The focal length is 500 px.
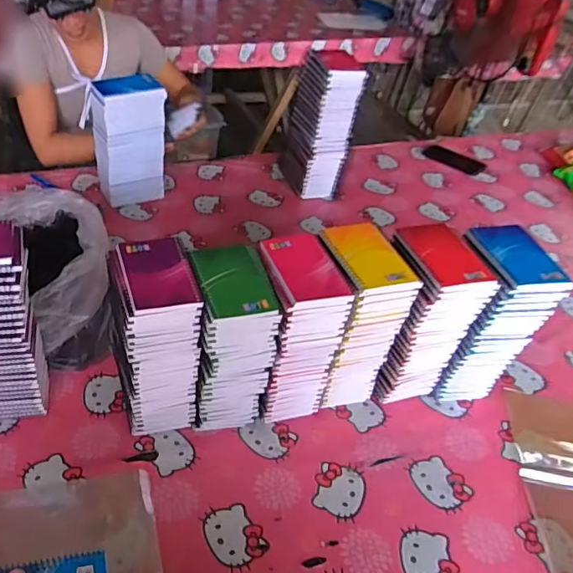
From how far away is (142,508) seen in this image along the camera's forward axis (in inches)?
24.45

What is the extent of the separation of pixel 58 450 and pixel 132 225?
0.602 metres

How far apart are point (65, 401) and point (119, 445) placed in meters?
0.121

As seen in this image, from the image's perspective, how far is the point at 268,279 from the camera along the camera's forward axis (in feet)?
2.097

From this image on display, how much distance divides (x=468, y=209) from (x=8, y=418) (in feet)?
3.929

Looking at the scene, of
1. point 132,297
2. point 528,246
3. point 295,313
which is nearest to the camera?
point 132,297

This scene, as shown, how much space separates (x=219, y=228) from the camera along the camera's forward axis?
117.1 cm

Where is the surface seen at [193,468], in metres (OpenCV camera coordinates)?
(-0.136, 0.266, 0.684)

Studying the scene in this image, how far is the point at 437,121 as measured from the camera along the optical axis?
7.801 feet

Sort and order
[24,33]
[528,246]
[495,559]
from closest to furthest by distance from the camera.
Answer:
1. [495,559]
2. [528,246]
3. [24,33]

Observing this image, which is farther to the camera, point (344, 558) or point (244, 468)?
point (244, 468)

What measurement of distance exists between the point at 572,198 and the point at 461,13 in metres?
0.762

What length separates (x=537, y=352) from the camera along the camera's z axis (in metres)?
1.068

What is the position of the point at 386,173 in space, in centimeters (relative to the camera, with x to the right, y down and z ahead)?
(26.3, -30.2, 154.1)

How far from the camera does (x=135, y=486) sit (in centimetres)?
64.3

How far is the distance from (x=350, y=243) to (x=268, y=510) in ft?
1.284

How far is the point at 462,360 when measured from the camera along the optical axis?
2.705ft

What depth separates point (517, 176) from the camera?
5.311ft

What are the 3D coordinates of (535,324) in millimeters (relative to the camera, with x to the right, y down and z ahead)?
(345, 63, 783)

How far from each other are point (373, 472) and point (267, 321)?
312 mm

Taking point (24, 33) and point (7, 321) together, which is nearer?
point (7, 321)

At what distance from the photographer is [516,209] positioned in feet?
4.840

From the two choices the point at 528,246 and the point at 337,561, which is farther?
the point at 528,246
